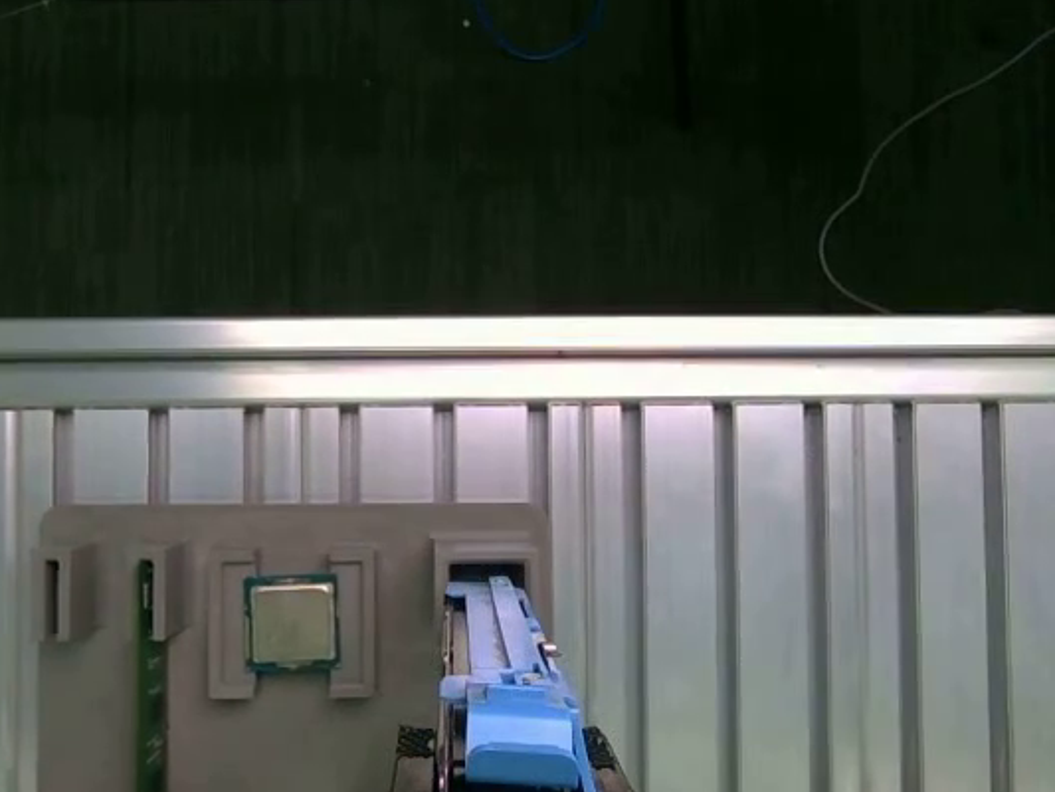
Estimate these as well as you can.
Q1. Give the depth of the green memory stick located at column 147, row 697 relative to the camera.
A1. Seen from the camera, the green memory stick located at column 147, row 697 lies at a depth of 29.4 centimetres.

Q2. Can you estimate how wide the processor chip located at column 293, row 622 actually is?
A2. The physical width of the processor chip located at column 293, row 622 comes out to 3.6 centimetres.

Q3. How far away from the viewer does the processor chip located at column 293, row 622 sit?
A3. Seen from the camera, the processor chip located at column 293, row 622 lies at a depth of 30.2 centimetres.

